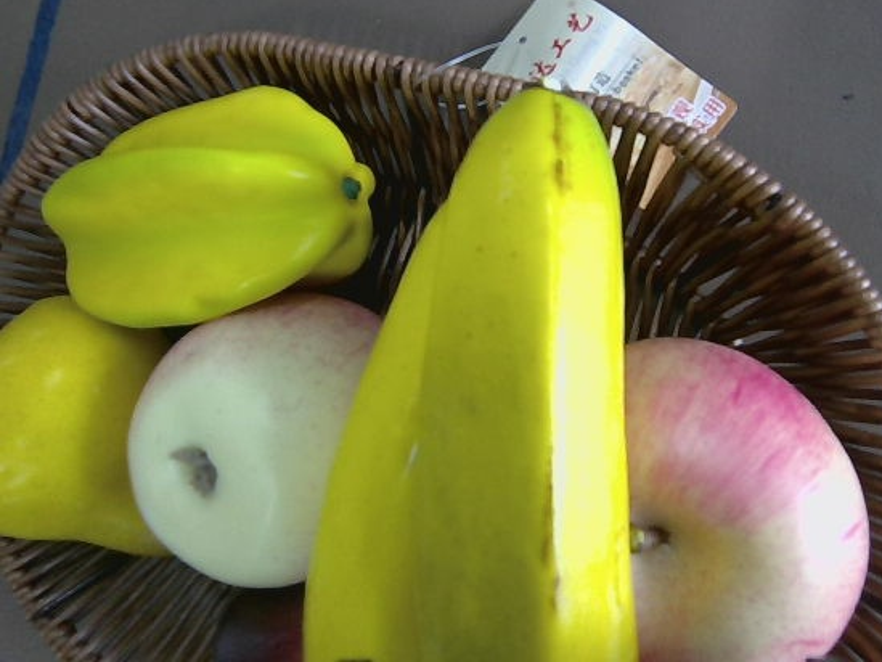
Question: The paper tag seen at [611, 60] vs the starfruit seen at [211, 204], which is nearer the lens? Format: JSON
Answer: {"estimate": "starfruit"}

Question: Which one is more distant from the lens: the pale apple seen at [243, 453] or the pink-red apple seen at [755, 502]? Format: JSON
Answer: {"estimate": "pale apple"}

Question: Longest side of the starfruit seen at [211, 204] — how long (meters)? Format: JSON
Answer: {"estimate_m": 0.091}

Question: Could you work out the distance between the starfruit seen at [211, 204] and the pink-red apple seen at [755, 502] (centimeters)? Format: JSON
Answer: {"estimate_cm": 15.1}

